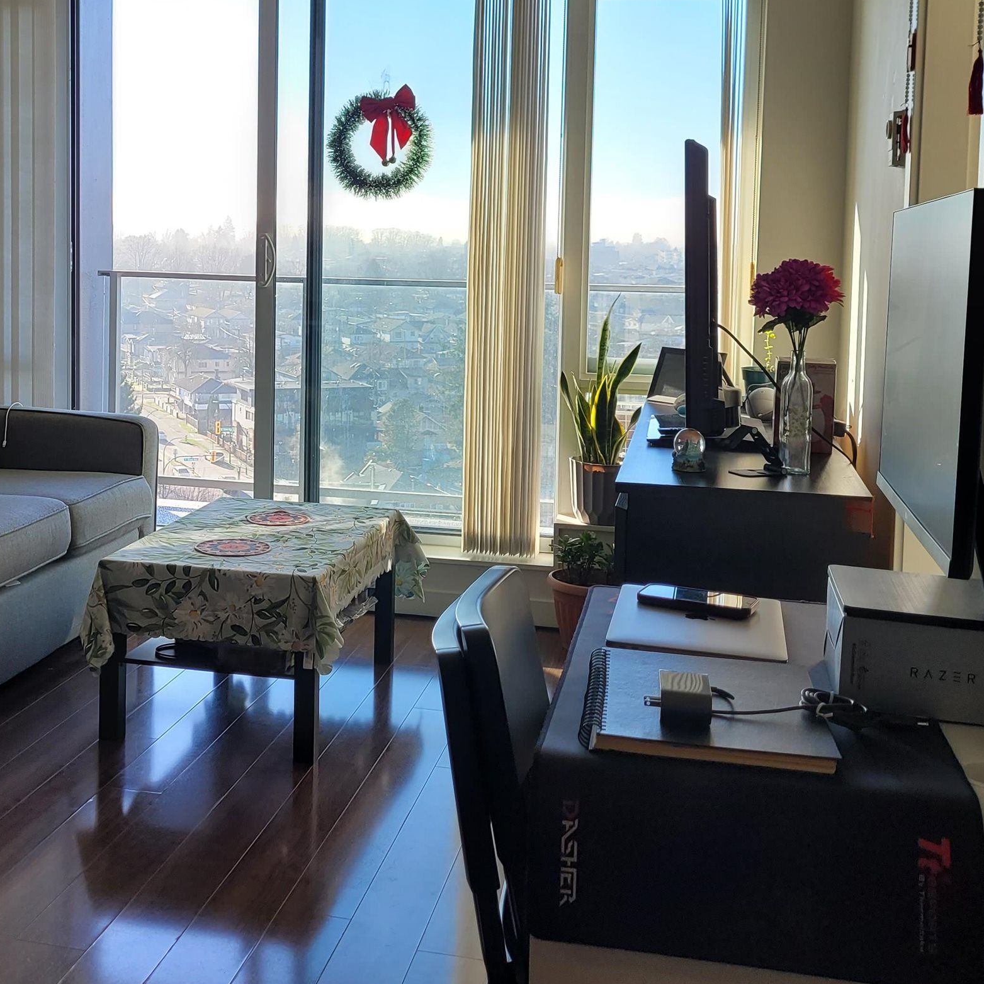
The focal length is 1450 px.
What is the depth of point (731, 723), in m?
1.56
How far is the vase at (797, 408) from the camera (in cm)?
321.6
